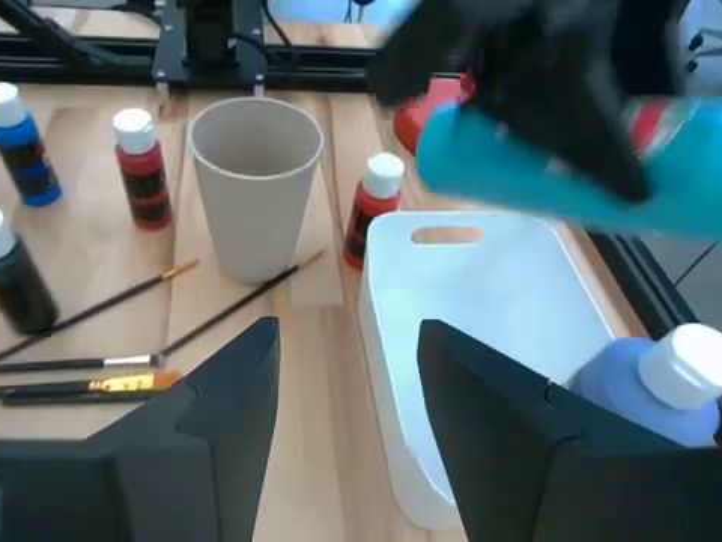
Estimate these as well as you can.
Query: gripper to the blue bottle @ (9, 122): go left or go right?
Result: Left
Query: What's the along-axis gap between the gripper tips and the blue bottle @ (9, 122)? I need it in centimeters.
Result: Approximately 28.3cm
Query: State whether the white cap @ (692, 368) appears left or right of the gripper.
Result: Right
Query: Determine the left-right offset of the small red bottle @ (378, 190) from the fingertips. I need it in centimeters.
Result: Right by 3.7cm
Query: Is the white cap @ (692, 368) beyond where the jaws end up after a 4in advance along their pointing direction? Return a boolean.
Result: False
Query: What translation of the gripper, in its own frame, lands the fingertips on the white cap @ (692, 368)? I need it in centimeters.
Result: Right by 13.2cm, down by 4.1cm and forward by 6.1cm
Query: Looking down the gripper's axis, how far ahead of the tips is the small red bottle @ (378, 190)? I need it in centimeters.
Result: Approximately 25.3cm
